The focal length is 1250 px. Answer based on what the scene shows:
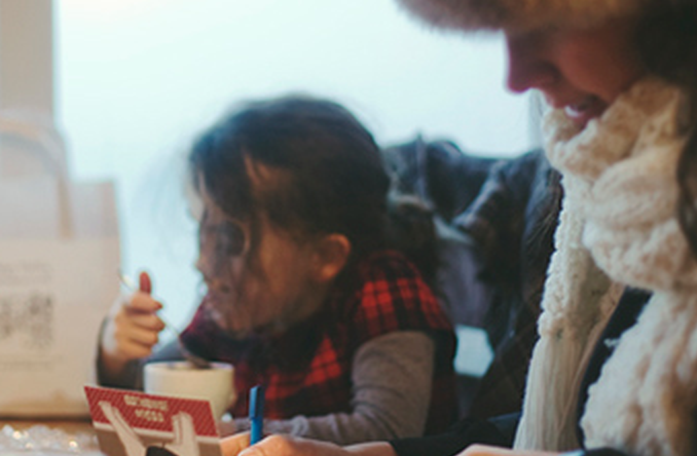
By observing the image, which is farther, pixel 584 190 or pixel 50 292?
pixel 50 292

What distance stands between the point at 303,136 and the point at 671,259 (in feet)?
3.21

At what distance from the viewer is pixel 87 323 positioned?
1.98 metres

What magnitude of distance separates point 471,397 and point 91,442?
588 millimetres

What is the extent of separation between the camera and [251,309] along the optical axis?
71.6 inches

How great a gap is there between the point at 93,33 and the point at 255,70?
34 cm

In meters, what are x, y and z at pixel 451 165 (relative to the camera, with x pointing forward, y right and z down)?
(2.08, 0.17, -0.10)

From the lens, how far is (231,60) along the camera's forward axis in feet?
8.16

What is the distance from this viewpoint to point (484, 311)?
6.43 feet

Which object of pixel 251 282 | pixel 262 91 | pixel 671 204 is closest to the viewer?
pixel 671 204

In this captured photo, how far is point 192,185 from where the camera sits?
6.09ft

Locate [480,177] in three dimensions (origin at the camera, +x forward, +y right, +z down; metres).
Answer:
(2.04, 0.21, -0.08)

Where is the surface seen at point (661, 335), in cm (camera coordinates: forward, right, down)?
(99, 24, 8)

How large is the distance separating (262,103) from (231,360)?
400 mm

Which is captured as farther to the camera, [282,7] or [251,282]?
[282,7]

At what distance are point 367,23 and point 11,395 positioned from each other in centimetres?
113

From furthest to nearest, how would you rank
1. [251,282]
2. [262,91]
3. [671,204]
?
[262,91]
[251,282]
[671,204]

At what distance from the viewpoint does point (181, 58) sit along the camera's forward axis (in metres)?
2.45

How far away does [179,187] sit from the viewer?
1.99m

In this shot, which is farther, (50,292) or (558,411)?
(50,292)

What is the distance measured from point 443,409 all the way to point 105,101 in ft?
3.22

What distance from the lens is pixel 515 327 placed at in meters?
1.79

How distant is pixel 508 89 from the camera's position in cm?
107
